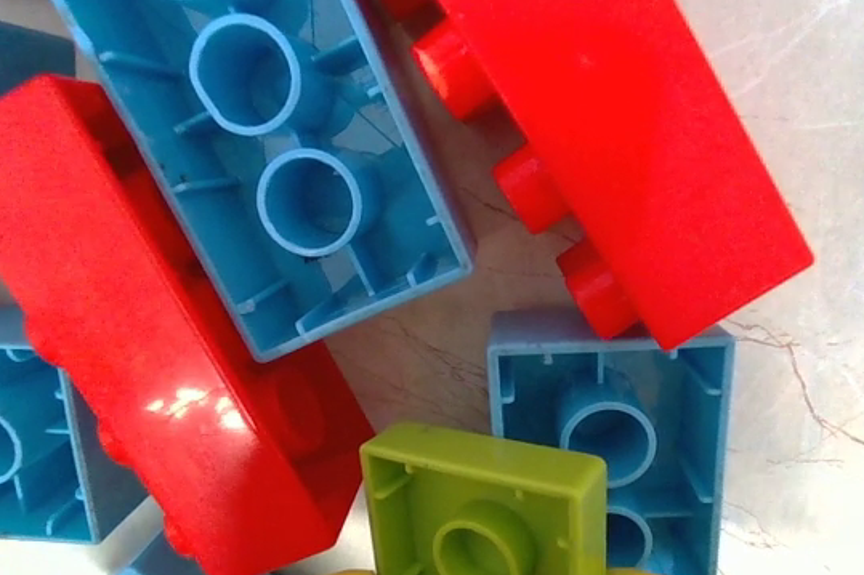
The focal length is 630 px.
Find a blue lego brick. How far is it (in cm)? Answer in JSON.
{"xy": [271, 125], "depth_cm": 7.4}
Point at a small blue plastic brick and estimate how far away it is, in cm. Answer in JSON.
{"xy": [47, 482], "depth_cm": 10.1}
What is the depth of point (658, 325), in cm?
7.1
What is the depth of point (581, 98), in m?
0.065
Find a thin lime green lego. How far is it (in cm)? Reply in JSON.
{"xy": [489, 526], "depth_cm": 7.8}
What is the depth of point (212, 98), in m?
0.074
